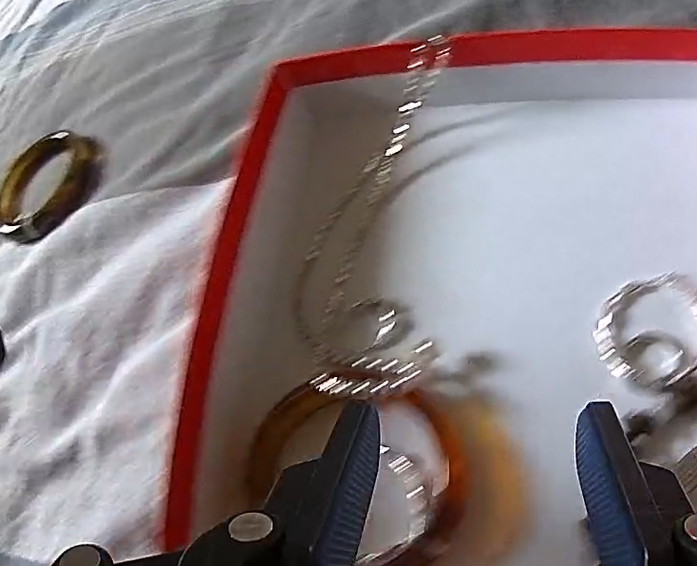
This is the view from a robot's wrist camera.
How far is the spot at pixel <282, 433> from where the picture was taken?
Options: 30.6 cm | 20.1 cm
Answer: 20.1 cm
Looking at this photo, is the spot at pixel <95, 511> farther from the camera than the spot at pixel <300, 12>?
Options: Yes | No
Answer: No
please estimate depth for the spot at pixel <542, 305>
Options: 39.1 cm | 79.2 cm | 19.3 cm
Answer: 19.3 cm
depth of the spot at pixel <529, 47>
Options: 38.7 cm | 20.6 cm
Answer: 20.6 cm
camera to the spot at pixel <262, 369> distance pls
Options: 47.2 cm | 21.8 cm
Answer: 21.8 cm
